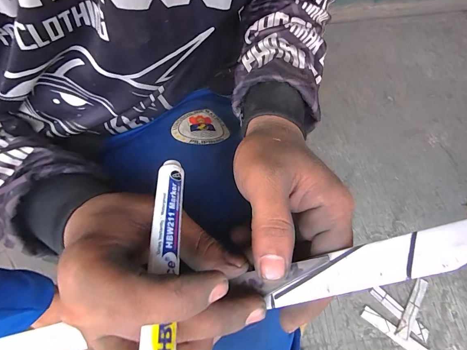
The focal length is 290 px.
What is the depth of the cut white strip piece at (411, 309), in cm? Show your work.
Opposite edges: (425, 280), (401, 336)
Real span ≈ 12.9 cm
Span in pixels = √((425 − 401)² + (336 − 280)²) = 61 px
Distance = focal length × real span ÷ span in pixels = 290 × 12.9 ÷ 61 = 61.3 cm
